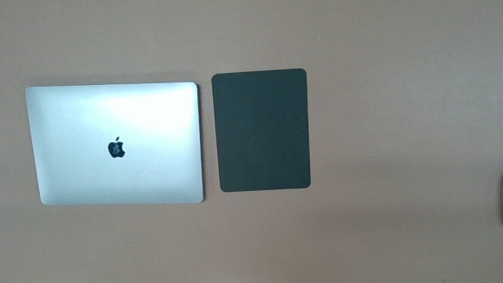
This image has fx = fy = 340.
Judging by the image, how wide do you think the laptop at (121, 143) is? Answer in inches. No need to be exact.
about 8 inches
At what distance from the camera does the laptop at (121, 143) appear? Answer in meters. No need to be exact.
about 0.60 meters
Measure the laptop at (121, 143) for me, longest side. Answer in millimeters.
about 306 millimeters
